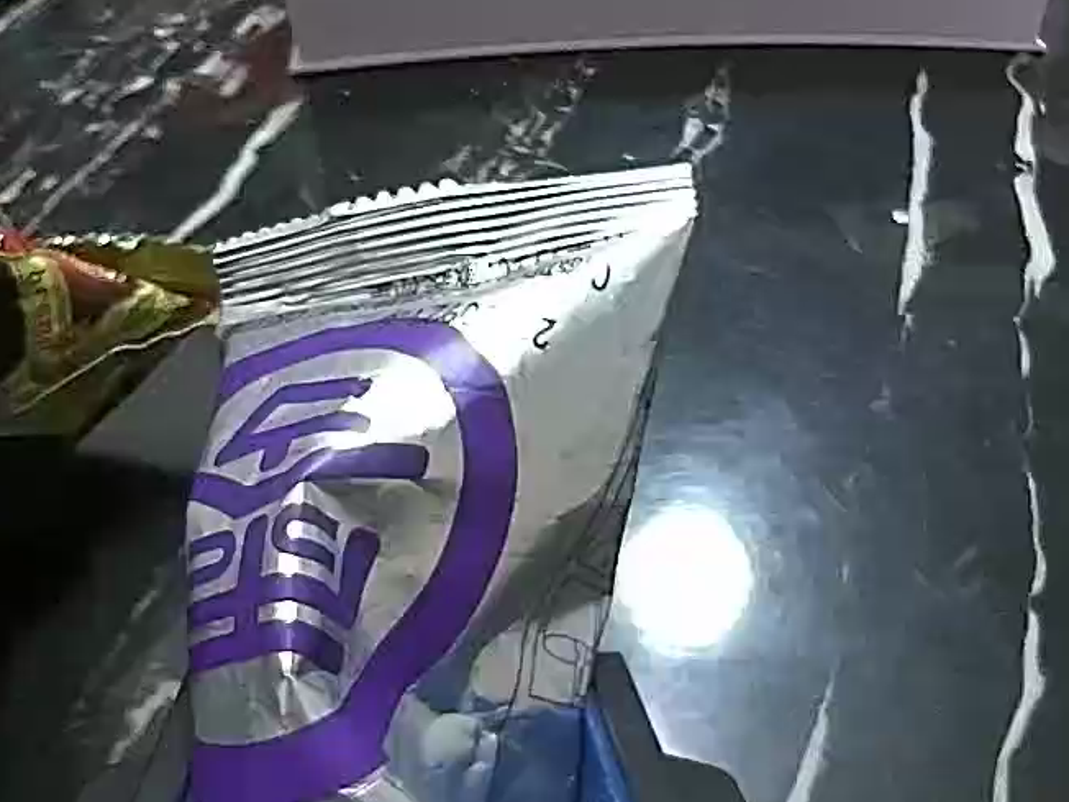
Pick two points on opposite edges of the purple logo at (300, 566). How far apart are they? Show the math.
Physical size ~ 2.9 cm
Edges: (187, 566), (495, 566)
Apparent size = 495 - 187 = 308 px
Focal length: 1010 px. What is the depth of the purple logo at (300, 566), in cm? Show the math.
Depth = focal length * physical size / apparent size = 1010 * 2.9 / 308 = 9.5 cm
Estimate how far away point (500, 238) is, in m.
0.110
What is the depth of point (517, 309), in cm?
10.2
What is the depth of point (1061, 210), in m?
0.196
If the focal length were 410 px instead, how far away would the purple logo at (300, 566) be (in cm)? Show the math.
Depth = focal length * physical size / apparent size = 410 * 2.9 / 308 = 3.9 cm
